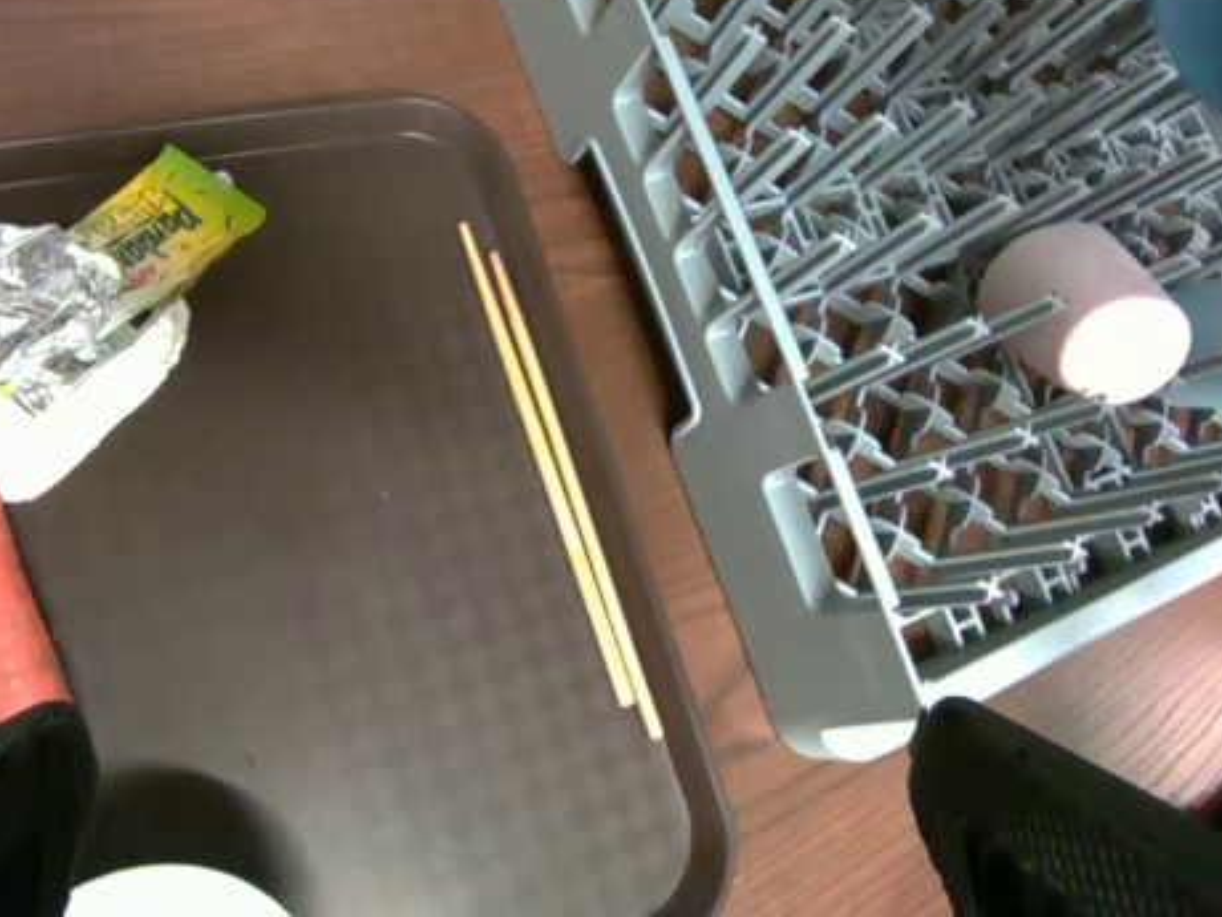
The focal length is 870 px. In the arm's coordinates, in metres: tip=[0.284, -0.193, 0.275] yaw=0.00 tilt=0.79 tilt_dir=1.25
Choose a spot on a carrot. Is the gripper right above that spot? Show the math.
Carrot: at (3, 628)
Where the gripper would land: (293, 701)
Error right in the image ≈ -0.106 m
Error up in the image ≈ 0.024 m
Image right, in the arm's axes = (cos(yaw), sin(yaw)) = (cos(0.00), sin(0.00)) = (1.000, 0.000)
Image up, in the arm's axes = (-sin(yaw), cos(yaw)) = (0.000, 1.000)
Move = error right · image right + error up · image up = -0.106 · (1.000, 0.000) + 0.024 · (0.000, 1.000) = (-0.106, 0.024) m
Target = tip + move = (0.284, -0.193) + (-0.106, 0.024) = (0.178, -0.169) m
Distance to move = √((-0.106)² + 0.024²) = 0.109 m
Lined up (within 0.02 m)? 0.109 ≥ 0.02, so no
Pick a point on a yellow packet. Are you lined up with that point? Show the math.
Yellow packet: at (168, 216)
Where the gripper would land: (293, 701)
Error right in the image ≈ -0.068 m
Error up in the image ≈ 0.195 m
Image right, in the arm's axes = (cos(yaw), sin(yaw)) = (cos(0.00), sin(0.00)) = (1.000, 0.000)
Image up, in the arm's axes = (-sin(yaw), cos(yaw)) = (0.000, 1.000)
Move = error right · image right + error up · image up = -0.068 · (1.000, 0.000) + 0.195 · (0.000, 1.000) = (-0.068, 0.195) m
Target = tip + move = (0.284, -0.193) + (-0.068, 0.195) = (0.216, 0.002) m
Distance to move = √((-0.068)² + 0.195²) = 0.207 m
Lined up (within 0.02 m)? 0.207 ≥ 0.02, so no
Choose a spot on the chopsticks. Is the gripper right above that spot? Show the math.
Chopsticks: at (553, 466)
Where the gripper would land: (293, 701)
Error right in the image ≈ 0.112 m
Error up in the image ≈ 0.108 m
Image right, in the arm's axes = (cos(yaw), sin(yaw)) = (cos(0.00), sin(0.00)) = (1.000, 0.000)
Image up, in the arm's axes = (-sin(yaw), cos(yaw)) = (0.000, 1.000)
Move = error right · image right + error up · image up = 0.112 · (1.000, 0.000) + 0.108 · (0.000, 1.000) = (0.112, 0.108) m
Target = tip + move = (0.284, -0.193) + (0.112, 0.108) = (0.396, -0.085) m
Distance to move = √(0.112² + 0.108²) = 0.156 m
Lined up (within 0.02 m)? 0.156 ≥ 0.02, so no
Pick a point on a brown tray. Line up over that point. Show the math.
Brown tray: at (317, 572)
Where the gripper would land: (293, 701)
Error right in the image ≈ 0.006 m
Error up in the image ≈ 0.053 m
Image right, in the arm's axes = (cos(yaw), sin(yaw)) = (cos(0.00), sin(0.00)) = (1.000, 0.000)
Image up, in the arm's axes = (-sin(yaw), cos(yaw)) = (0.000, 1.000)
Move = error right · image right + error up · image up = 0.006 · (1.000, 0.000) + 0.053 · (0.000, 1.000) = (0.006, 0.053) m
Target = tip + move = (0.284, -0.193) + (0.006, 0.053) = (0.290, -0.140) m
Distance to move = √(0.006² + 0.053²) = 0.053 m
Already lined up (within 0.02 m)? 0.053 ≥ 0.02, so no
